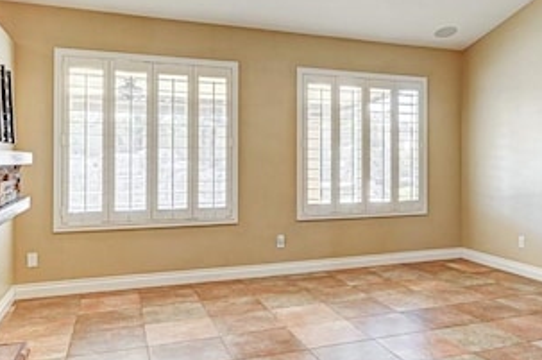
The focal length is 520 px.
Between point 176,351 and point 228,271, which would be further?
point 228,271

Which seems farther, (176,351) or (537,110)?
(537,110)

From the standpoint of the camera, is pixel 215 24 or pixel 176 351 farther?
pixel 215 24

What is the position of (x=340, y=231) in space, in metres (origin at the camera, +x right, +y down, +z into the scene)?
(0.87, 0.62, 6.21)

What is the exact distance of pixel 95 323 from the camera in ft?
14.9

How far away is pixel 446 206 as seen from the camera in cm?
661

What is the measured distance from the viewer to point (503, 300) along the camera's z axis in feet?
15.5

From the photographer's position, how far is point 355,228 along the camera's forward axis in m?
6.26

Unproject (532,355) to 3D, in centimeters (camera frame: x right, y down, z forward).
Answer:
(180, 120, 338)

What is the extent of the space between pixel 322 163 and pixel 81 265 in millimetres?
2722

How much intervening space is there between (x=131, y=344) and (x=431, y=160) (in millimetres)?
4236

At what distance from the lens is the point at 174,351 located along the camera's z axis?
12.5 ft

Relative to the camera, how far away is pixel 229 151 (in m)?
5.78

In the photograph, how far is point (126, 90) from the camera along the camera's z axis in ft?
17.8

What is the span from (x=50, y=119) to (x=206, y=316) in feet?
7.98

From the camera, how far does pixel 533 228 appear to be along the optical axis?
5414 millimetres

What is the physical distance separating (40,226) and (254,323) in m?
2.40

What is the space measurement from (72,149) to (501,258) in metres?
4.86

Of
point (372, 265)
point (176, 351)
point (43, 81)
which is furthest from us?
point (372, 265)

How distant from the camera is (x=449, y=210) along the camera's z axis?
21.7 ft

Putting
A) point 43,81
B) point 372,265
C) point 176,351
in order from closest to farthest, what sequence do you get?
point 176,351 < point 43,81 < point 372,265

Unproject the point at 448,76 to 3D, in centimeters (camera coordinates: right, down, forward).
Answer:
(237, -138, 656)

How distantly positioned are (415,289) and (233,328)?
6.68 feet
